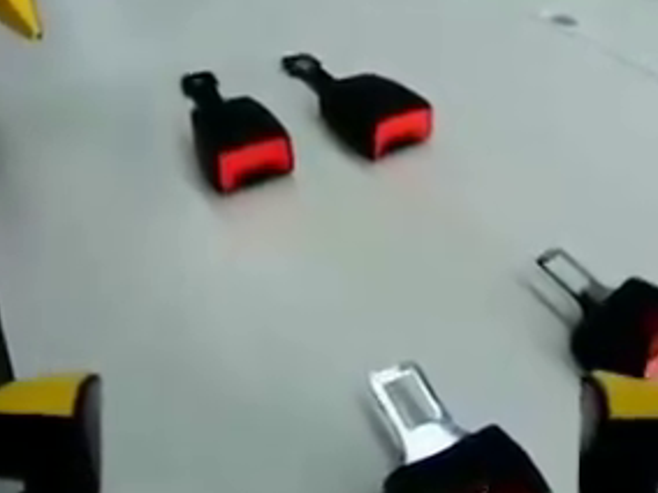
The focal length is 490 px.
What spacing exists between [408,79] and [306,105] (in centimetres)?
9.3

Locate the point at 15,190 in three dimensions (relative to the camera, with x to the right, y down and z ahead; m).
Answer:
(-0.210, -0.030, 0.279)

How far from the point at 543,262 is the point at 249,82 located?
26.5 cm

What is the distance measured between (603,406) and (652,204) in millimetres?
251

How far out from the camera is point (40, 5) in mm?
552

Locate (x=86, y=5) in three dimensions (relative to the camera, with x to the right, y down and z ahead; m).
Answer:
(-0.328, -0.312, 0.540)

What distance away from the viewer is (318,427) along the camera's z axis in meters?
0.187

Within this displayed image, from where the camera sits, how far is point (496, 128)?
13.11 inches

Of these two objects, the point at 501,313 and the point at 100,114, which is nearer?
the point at 501,313

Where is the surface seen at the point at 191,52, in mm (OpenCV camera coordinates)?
(-129, -179, 418)

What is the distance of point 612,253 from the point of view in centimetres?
25.0

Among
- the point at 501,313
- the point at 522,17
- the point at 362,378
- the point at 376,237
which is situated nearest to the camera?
the point at 362,378

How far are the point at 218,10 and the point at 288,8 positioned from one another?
8.0 centimetres

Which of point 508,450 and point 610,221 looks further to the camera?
point 610,221

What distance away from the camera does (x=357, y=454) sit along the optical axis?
7.04 inches

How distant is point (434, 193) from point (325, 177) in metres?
0.066

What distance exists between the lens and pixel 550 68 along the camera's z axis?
0.405m

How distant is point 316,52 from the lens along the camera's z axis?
414 mm

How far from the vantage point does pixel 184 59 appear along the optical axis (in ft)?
1.341

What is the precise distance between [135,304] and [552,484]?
0.203 metres

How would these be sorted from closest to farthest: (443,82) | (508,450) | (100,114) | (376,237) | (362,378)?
1. (508,450)
2. (362,378)
3. (376,237)
4. (100,114)
5. (443,82)

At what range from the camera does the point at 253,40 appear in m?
0.433

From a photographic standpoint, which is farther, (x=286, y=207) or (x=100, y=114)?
(x=100, y=114)
